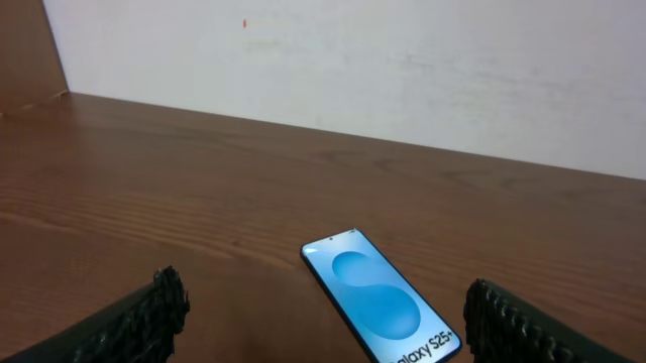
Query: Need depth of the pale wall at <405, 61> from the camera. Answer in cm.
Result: 54.3 cm
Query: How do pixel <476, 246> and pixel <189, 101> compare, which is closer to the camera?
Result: pixel <476, 246>
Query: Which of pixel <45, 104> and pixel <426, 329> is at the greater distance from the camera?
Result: pixel <45, 104>
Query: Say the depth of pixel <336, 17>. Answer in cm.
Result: 52.0 cm
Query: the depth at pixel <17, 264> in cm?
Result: 28.5 cm
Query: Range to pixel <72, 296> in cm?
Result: 26.5 cm
